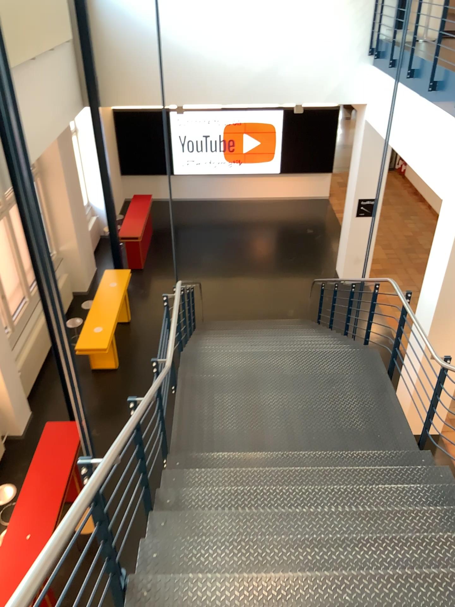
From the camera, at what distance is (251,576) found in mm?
2490

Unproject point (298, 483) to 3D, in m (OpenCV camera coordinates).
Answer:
(0.51, 1.33, 3.60)

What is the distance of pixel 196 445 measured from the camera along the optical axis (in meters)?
4.27

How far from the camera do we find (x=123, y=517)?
253 centimetres

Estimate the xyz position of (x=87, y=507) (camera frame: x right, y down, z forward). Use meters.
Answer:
(-0.52, 0.78, 1.88)

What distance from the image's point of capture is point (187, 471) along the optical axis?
380cm

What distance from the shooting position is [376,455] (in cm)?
410

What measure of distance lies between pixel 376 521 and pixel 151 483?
1.46 metres

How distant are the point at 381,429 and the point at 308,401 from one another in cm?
74

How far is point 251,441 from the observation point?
4328 millimetres

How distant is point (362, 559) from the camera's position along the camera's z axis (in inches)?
104

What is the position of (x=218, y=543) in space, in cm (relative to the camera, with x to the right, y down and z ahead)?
(-5, 136, 281)

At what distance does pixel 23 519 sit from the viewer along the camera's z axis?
61.0 inches

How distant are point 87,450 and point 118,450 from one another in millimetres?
189

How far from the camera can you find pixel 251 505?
328 cm
